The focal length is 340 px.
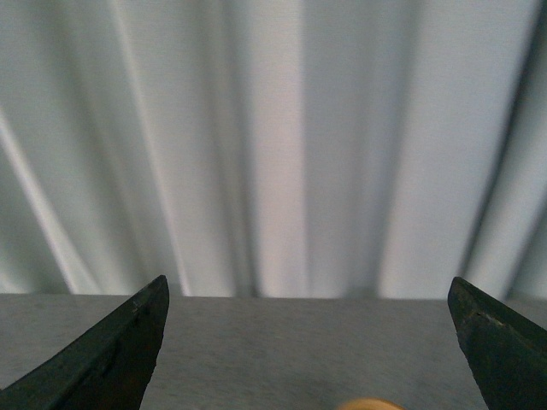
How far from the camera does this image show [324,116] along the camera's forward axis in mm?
372

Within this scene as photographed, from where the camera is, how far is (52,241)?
19.71 inches

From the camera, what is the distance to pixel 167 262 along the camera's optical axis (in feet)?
1.921

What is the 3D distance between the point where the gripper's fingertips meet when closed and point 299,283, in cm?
43.6

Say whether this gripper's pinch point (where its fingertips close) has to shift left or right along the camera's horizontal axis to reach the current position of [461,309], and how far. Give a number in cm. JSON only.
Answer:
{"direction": "right", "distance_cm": 4.3}

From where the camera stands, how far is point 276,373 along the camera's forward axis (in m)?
0.439

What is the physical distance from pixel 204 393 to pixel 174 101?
352mm

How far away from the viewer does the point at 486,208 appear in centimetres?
46.4

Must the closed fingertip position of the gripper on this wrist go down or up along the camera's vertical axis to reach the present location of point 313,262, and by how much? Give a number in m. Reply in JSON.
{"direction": "down", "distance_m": 0.055}

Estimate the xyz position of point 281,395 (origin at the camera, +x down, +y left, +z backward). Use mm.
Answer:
(228, -9, -413)

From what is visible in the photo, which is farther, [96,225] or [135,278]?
[135,278]

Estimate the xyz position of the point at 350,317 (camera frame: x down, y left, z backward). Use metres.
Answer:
(0.163, -0.116, -0.513)

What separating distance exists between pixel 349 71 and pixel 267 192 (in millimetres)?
176

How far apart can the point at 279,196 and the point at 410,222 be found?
17.8 cm

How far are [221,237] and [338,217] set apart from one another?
0.172m

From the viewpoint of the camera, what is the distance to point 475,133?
14.66 inches

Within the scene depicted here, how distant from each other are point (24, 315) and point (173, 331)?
261 millimetres

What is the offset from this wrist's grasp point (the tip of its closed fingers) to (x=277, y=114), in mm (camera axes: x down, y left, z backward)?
(-127, 4, -273)

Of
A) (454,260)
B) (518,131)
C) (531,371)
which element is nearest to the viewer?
(531,371)

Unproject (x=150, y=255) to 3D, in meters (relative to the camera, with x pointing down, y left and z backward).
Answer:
(0.081, 0.213, -0.587)

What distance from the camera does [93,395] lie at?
0.222 ft

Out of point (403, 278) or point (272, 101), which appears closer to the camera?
point (272, 101)

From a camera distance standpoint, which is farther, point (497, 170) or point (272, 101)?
point (497, 170)

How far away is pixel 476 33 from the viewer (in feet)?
1.048

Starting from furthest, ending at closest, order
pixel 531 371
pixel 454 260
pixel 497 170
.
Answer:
1. pixel 454 260
2. pixel 497 170
3. pixel 531 371

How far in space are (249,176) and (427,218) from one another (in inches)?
9.51

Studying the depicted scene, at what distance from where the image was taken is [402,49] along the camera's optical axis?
0.357 metres
